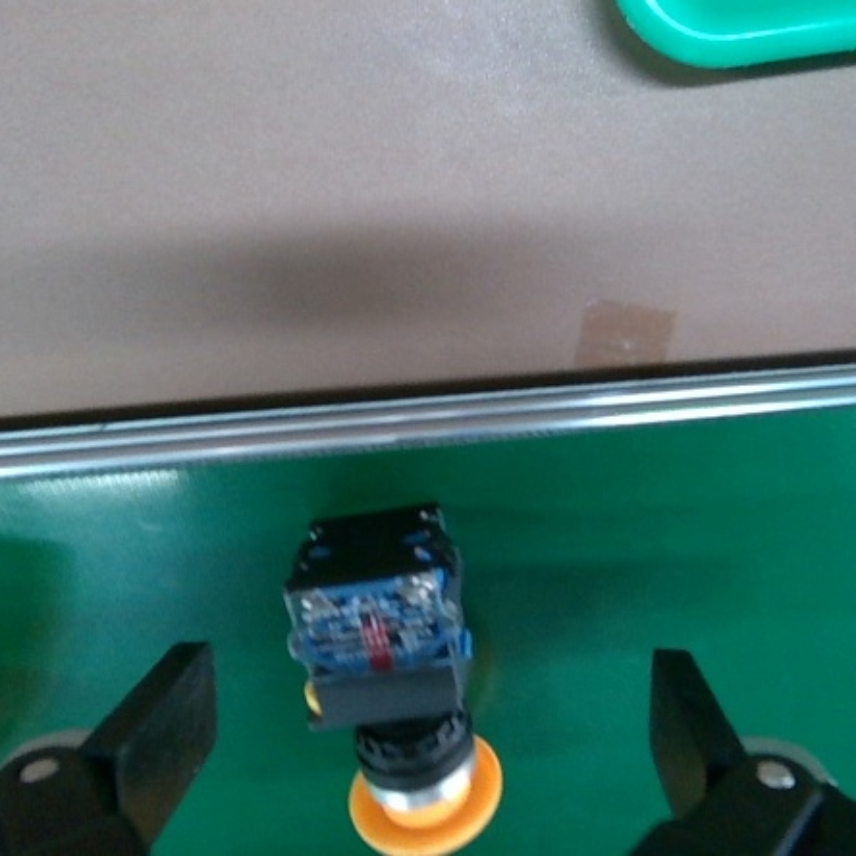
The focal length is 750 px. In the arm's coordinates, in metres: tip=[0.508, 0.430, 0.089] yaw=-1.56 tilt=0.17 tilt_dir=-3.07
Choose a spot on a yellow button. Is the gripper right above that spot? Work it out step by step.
Yellow button: pixel (382, 671)
Where the gripper would land: (443, 601)
Offset right in the picture ≈ -0.016 m
Offset up in the picture ≈ -0.020 m
Picture right, in the arm's axes = (cos(yaw), sin(yaw)) = (cos(-1.56), sin(-1.56)) = (0.011, -1.000)
Picture up, in the arm's axes = (-sin(yaw), cos(yaw)) = (1.000, 0.011)
Move = offset right × picture right + offset up × picture up = -0.016 × (0.011, -1.000) + (-0.020) × (1.000, 0.011) = (-0.020, 0.016) m
Target = tip + move = (0.508, 0.430) + (-0.020, 0.016) = (0.488, 0.446) m
Distance to move = √((-0.020)² + 0.016²) = 0.026 m
Lined up (within 0.02 m)? 0.026 ≥ 0.02, so no
